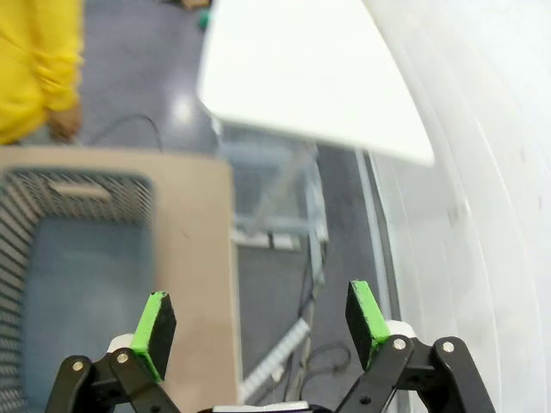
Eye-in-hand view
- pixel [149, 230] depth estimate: 33.4 cm.
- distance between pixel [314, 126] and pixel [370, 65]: 38.6 cm.
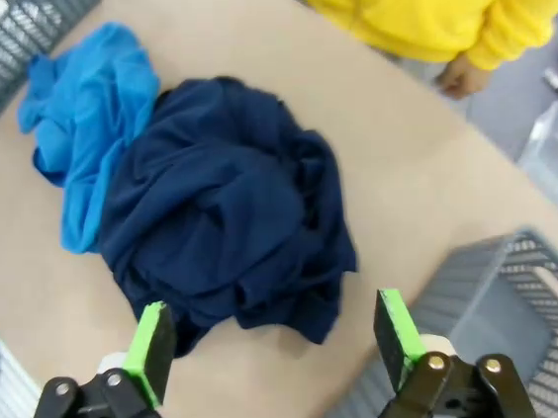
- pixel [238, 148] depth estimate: 25.5 cm.
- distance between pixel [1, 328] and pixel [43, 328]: 8.0 cm.
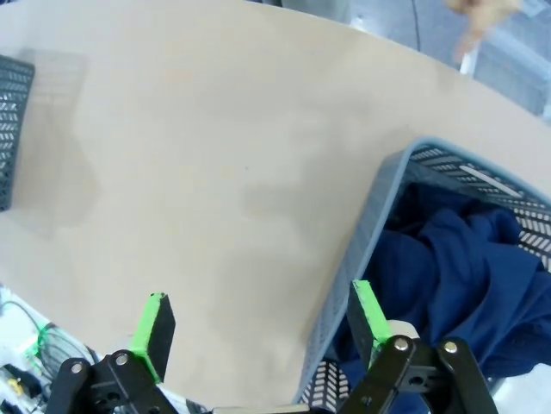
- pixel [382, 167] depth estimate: 32.7 cm.
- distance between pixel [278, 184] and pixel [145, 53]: 25.9 cm.
